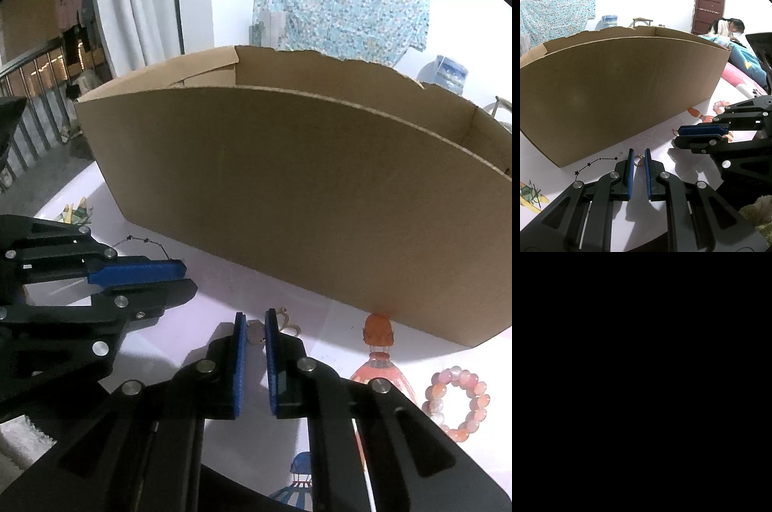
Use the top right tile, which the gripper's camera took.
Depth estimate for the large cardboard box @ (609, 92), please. Estimated at 8.0 centimetres.
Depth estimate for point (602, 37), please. Estimated at 20.1 centimetres.
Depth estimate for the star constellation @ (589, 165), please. Estimated at 11.6 centimetres.
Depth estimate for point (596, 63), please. Estimated at 5.8 centimetres.
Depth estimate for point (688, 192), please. Estimated at 6.7 centimetres.
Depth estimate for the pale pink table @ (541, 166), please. Estimated at 9.9 centimetres.
